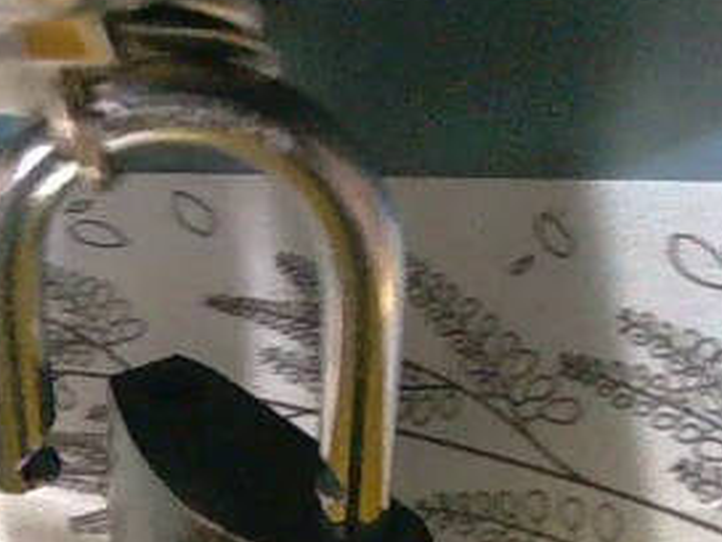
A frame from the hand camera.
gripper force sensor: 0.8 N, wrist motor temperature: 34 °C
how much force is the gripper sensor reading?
the gripper force sensor reads 0.8 N.

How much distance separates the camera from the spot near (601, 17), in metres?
0.054

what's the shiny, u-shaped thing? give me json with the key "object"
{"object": "metal shackle, like on a padlock"}

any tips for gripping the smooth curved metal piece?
grip one side firmly, it's slippery

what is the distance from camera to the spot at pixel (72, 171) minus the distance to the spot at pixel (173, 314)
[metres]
-0.033

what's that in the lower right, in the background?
white surface with a leafy branch pattern

